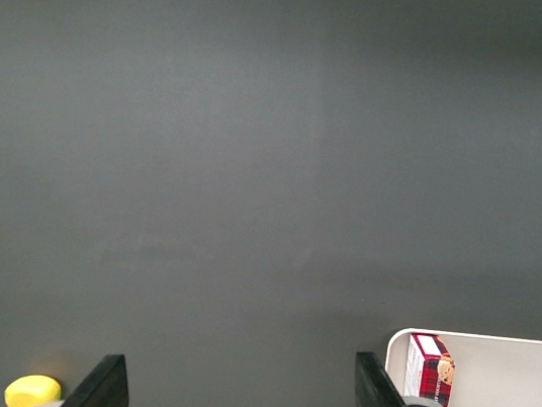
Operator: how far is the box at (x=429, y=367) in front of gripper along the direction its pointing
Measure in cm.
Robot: 31.7 cm
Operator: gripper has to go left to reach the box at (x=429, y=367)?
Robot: no
